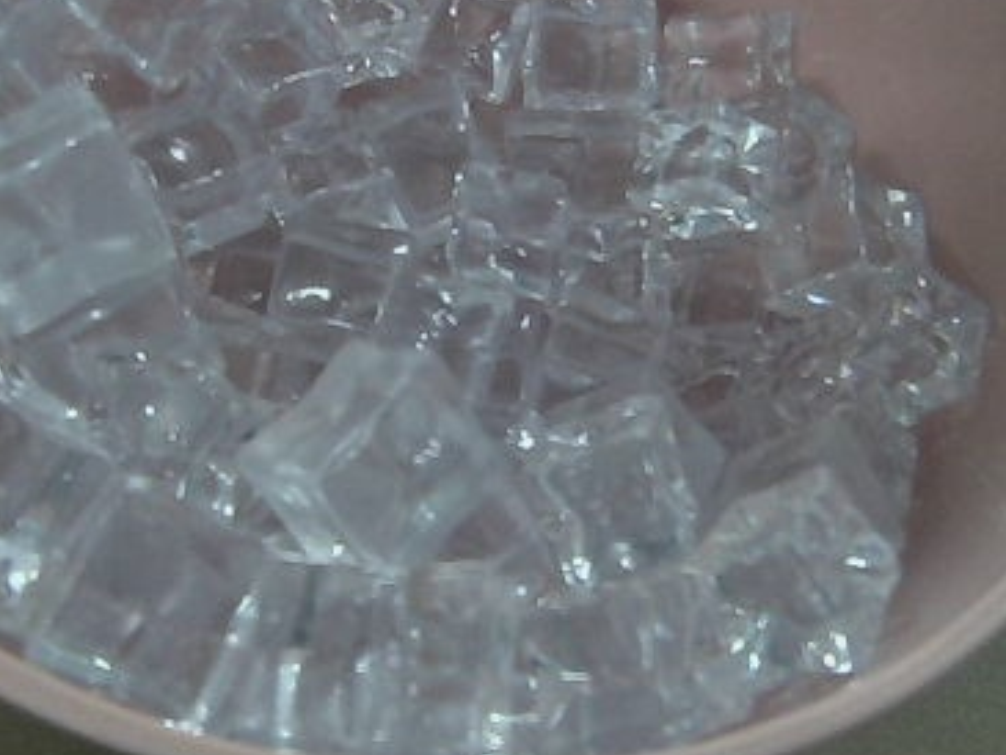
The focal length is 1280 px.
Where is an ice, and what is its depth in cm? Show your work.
Pixel: (381, 458)
Opposite edges: (309, 393), (450, 533)
Apparent span = sqrt((450 - 309)**2 + (533 - 393)**2) = 199 px
Actual span ~ 2.6 cm
Depth = focal length * actual span / apparent span = 1280 * 2.6 / 199 = 16.7 cm
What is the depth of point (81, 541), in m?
0.14
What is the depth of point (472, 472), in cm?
16.6
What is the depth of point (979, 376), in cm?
19.6
